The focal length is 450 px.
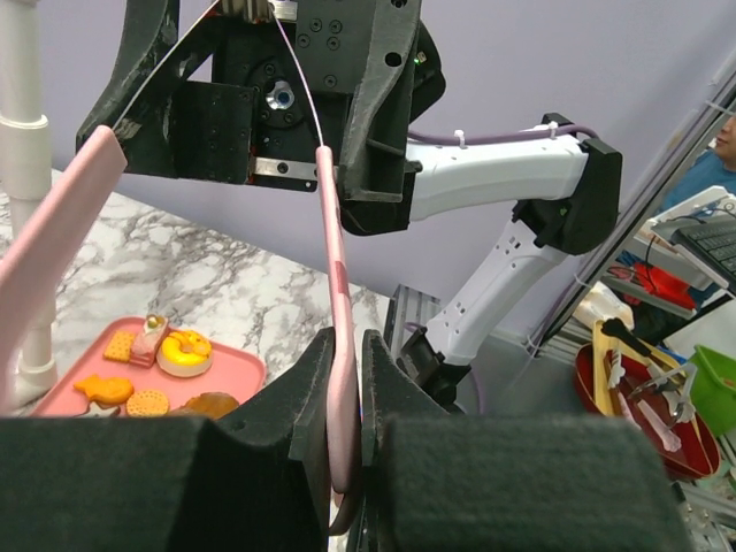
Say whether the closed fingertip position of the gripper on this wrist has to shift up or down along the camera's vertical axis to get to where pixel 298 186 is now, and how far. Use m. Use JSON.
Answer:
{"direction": "up", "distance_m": 0.071}

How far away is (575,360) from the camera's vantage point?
913mm

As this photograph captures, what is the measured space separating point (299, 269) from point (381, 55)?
0.686 meters

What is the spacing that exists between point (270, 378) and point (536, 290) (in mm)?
536

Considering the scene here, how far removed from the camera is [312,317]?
77.7 centimetres

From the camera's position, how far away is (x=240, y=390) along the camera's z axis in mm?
608

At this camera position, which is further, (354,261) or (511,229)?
(354,261)

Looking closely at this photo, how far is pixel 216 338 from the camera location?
0.667 metres

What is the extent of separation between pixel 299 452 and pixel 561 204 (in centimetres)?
45.6

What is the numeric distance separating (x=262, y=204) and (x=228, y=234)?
105 millimetres

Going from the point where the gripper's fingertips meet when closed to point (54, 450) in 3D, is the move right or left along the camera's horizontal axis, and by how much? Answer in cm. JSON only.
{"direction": "left", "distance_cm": 1.7}

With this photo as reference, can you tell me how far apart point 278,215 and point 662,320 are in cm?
136.1

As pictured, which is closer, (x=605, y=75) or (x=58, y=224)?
(x=58, y=224)

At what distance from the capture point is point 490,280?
0.532 metres

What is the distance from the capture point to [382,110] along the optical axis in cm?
21.3

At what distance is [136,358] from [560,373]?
0.766 m

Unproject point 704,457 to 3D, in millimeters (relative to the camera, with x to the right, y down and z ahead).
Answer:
(590, 311, 790)

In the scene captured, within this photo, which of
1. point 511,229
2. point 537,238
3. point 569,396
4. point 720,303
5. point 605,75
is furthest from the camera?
point 720,303

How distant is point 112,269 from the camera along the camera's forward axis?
0.697 m

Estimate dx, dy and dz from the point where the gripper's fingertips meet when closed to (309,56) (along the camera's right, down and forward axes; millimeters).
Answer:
(-25, -132, 78)

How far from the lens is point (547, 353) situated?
93.5cm

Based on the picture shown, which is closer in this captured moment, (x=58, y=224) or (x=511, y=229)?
(x=58, y=224)

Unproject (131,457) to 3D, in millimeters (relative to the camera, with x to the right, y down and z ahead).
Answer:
(-17, 13, 32)

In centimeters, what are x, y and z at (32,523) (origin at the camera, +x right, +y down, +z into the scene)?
(-2.2, 1.6, 3.0)

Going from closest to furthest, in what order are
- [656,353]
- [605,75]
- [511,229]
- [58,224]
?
[58,224] < [511,229] < [605,75] < [656,353]

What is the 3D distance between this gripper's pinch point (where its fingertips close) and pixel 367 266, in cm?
77.1

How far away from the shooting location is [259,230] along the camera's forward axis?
88.9 cm
